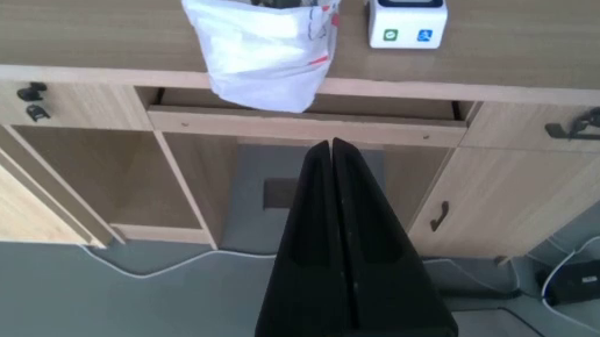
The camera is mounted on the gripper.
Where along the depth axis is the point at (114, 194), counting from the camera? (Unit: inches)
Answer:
Around 40.7in
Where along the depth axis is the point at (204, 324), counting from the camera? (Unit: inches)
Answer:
Around 39.2in
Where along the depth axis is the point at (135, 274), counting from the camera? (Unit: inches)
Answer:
Around 42.2in
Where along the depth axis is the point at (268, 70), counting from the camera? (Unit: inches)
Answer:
Around 17.4in
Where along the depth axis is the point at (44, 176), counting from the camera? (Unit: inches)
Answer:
Around 31.8in
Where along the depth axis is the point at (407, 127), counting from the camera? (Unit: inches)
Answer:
Around 23.3in
